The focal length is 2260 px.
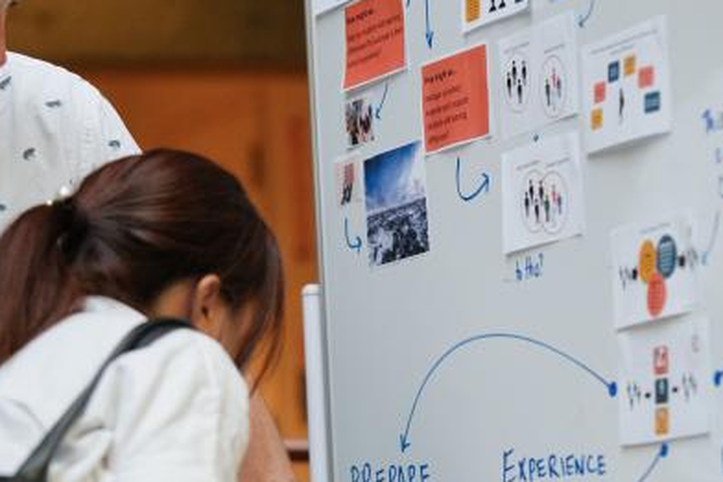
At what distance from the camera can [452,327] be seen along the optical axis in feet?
9.68

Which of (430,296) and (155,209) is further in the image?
(430,296)

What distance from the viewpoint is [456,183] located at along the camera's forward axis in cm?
294

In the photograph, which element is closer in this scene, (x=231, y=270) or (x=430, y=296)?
(x=231, y=270)

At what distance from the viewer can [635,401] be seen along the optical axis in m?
2.60

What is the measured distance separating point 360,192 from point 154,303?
79 centimetres

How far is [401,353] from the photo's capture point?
10.1ft

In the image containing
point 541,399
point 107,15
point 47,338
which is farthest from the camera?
point 107,15

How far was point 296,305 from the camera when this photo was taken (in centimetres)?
627

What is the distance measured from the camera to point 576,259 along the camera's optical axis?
2.70 m

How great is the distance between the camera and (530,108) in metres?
2.79

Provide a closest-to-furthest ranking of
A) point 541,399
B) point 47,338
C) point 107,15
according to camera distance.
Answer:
point 47,338, point 541,399, point 107,15

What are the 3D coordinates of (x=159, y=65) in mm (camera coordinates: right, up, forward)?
(-540, 469, 6059)

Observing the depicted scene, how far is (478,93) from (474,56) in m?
0.05

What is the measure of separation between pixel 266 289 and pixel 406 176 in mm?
603

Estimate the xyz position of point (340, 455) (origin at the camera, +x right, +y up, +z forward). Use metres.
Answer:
(-0.03, -0.30, 3.22)

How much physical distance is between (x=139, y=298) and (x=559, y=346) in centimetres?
57

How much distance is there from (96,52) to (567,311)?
3428mm

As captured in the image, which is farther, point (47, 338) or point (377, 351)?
point (377, 351)

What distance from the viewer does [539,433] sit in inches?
109

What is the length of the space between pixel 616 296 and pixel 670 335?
0.37 feet

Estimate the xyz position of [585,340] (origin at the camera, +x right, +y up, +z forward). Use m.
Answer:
(0.27, -0.12, 2.68)

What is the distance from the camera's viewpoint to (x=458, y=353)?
2.94 m
